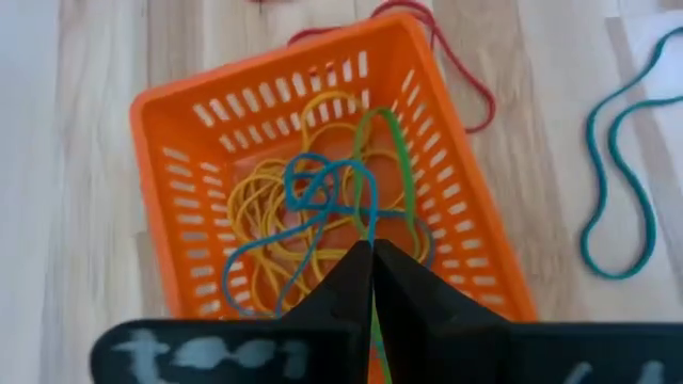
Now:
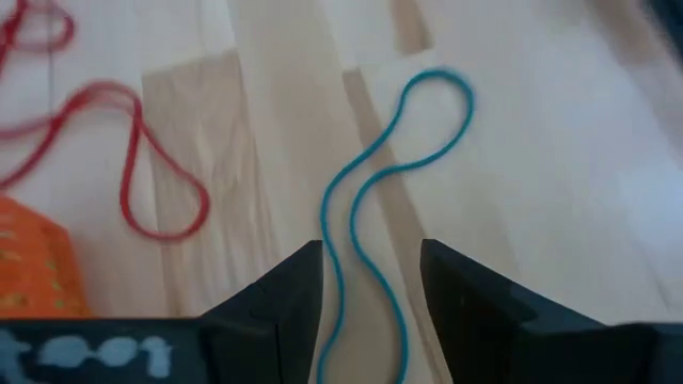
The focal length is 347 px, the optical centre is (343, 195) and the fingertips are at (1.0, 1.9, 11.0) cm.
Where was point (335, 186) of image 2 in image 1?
[598, 109]
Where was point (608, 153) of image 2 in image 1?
out of view
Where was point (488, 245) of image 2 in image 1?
out of view
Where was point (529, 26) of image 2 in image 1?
out of view
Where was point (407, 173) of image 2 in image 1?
[657, 108]
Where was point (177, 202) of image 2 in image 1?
[467, 102]
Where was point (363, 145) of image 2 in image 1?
[621, 81]
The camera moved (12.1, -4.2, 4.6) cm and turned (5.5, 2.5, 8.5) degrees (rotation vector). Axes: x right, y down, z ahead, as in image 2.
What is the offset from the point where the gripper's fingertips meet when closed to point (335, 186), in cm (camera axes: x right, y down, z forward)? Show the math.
Match in image 1: (598, 109)
Lens distortion: small
Without the rotation = (598, 109) rotated by (-5.5, -2.5, -8.5) degrees = (558, 112)
Parallax in x = 558 - 335 = 223 px
Pixels from centre = 558 - 343 = 215 px
Depth = (focal length · move right - pixels from centre · move ahead) / parallax = (347 · 12.1 - 215 · 4.6) / 223 = (4198.7 - 989) / 223 = 3209.7 / 223 = 14.4 cm
Right of the camera = (x - centre x) · depth / focal length = (335 - 343) · 14.4 / 347 = -0.3 cm
Down from the camera = (y - centre y) · depth / focal length = (186 - 195) · 14.4 / 347 = -0.4 cm
Offset = (right, down, depth) - fingertips = (-0.3, -0.4, 14.4) - (1.0, 1.9, 11.0) = (-1.3, -2.3, 3.4) cm
Would the fingertips close on that exact spot? no
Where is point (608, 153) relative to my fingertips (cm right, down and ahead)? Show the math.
Match in image 1: out of view, so can't triangulate
Estimated depth ≈ 14.0 cm
Right of the camera ≈ 10.9 cm
Down from the camera ≈ -1.8 cm
Offset = (right, down, depth) - fingertips = (10.9, -1.8, 14.0) - (1.0, 1.9, 11.0) = (9.9, -3.7, 3.0) cm
Would the fingertips close on that exact spot? no
